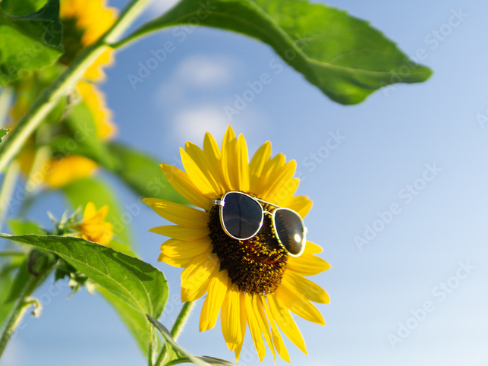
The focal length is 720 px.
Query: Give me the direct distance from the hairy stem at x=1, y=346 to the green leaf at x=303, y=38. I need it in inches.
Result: ~10.9 inches
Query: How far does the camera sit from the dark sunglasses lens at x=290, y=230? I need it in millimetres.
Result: ~458 millimetres
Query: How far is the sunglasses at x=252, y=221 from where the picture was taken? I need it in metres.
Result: ~0.454 metres
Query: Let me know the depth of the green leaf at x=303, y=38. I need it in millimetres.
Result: ~476 millimetres
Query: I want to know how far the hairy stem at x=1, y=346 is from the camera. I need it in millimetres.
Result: ~449 millimetres
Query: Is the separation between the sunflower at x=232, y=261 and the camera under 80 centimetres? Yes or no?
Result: yes
